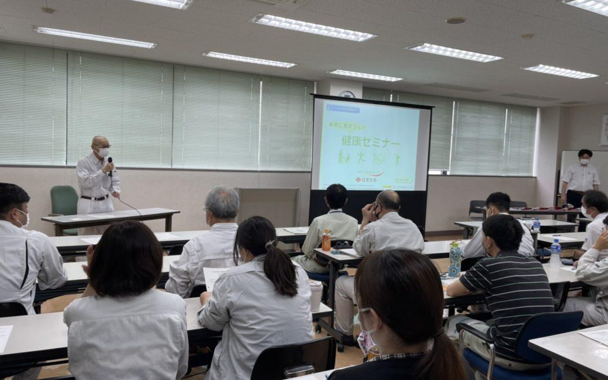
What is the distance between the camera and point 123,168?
6.38 meters

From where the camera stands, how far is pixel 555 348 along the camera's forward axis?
1908 mm

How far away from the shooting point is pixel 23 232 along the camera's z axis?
7.53ft

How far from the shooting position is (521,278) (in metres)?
2.31

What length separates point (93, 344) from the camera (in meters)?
1.43

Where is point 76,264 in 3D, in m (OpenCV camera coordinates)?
(-1.59, 0.52, 3.02)

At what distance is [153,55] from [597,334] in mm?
6001

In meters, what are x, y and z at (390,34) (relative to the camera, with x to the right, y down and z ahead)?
(0.96, -1.73, 4.79)

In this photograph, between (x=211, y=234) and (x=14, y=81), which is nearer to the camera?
(x=211, y=234)

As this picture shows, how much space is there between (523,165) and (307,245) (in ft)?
26.9

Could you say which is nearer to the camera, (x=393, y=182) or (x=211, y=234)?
(x=211, y=234)

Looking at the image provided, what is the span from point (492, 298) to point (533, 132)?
9359mm

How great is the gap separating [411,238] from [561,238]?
2651 mm

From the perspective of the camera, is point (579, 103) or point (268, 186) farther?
point (579, 103)

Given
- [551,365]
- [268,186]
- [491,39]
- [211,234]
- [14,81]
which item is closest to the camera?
[551,365]

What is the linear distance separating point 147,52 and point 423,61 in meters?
3.82

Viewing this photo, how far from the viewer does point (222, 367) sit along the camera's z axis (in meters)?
1.84

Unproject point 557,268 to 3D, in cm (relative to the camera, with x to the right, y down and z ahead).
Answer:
(207, 65, 354)

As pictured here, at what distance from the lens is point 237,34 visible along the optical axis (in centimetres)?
499

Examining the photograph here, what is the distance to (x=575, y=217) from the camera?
823cm

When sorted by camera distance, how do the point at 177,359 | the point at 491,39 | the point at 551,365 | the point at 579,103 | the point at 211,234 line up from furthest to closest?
the point at 579,103
the point at 491,39
the point at 211,234
the point at 551,365
the point at 177,359

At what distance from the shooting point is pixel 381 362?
3.35 feet

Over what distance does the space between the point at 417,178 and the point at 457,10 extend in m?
4.28
